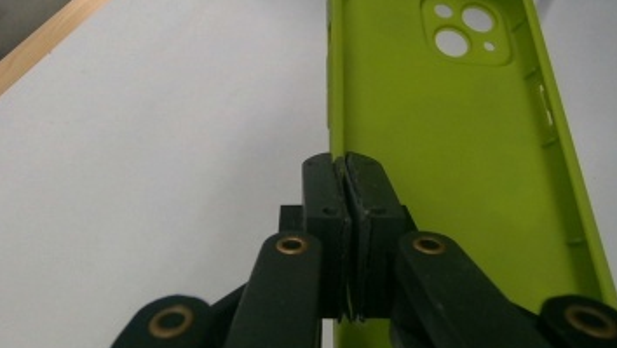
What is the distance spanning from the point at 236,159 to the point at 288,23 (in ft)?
0.434

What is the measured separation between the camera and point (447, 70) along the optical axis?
122mm

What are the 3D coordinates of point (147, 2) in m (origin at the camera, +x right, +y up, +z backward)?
(-0.162, 0.173, -0.368)

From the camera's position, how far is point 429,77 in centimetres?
12.0

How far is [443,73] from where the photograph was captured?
12.1 cm

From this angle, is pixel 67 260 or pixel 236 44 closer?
pixel 67 260

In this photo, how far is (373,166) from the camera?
0.089 meters

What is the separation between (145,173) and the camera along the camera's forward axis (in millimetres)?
261

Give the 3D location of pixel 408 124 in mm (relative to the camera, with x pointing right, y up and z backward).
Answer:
(29, 14, -110)

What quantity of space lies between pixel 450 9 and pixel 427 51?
0.027 m

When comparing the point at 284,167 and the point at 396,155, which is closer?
the point at 396,155

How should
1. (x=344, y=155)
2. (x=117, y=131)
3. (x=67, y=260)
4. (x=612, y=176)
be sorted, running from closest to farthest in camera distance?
(x=344, y=155), (x=612, y=176), (x=67, y=260), (x=117, y=131)

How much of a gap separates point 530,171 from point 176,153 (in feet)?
0.728

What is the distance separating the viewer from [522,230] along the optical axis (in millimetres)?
100

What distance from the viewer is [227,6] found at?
338 mm

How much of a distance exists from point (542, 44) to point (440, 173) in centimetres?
6.0

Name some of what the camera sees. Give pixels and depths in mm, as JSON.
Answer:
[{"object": "case", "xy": [454, 129], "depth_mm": 111}]

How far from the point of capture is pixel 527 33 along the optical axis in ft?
0.415
